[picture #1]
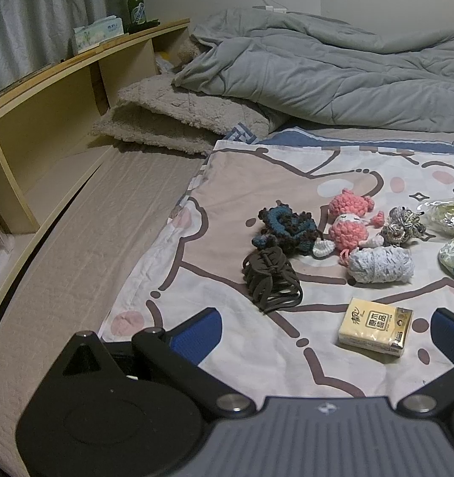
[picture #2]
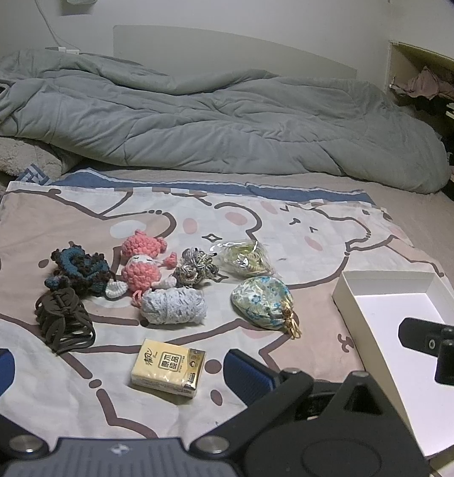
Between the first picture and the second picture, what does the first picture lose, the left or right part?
right

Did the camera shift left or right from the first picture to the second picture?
right

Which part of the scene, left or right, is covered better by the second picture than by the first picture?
right

